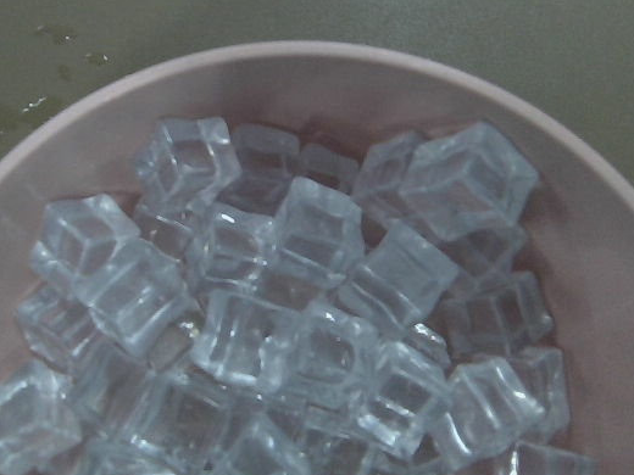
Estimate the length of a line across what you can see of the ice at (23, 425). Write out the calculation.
Real span: about 2.5 cm
Opposite edges: (0, 385), (44, 462)
Apparent span = sqrt((44 - 0)^2 + (462 - 385)^2) = 89 px
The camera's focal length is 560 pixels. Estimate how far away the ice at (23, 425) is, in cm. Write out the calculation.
Depth = focal length * real span / apparent span = 560 * 2.5 / 89 = 15.7 cm
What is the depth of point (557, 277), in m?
0.156
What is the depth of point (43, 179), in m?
0.149
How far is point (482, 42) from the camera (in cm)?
22.5
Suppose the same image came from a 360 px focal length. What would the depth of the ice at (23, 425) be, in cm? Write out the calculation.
Depth = focal length * real span / apparent span = 360 * 2.5 / 89 = 10.1 cm
